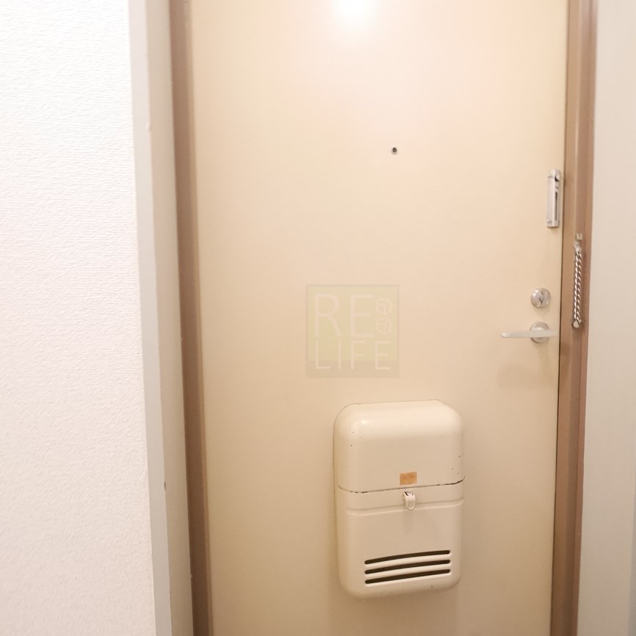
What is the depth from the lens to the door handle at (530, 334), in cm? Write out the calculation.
Edge pixels: (503, 338), (548, 325)
Physical size across the line of sight ≈ 10.4 cm
Size in pixels = √((548 − 503)² + (338 − 325)²) = 47 px
Focal length ≈ 380 px
Distance from the camera = focal length × physical size / size in pixels = 380 × 10.4 / 47 = 84.1 cm
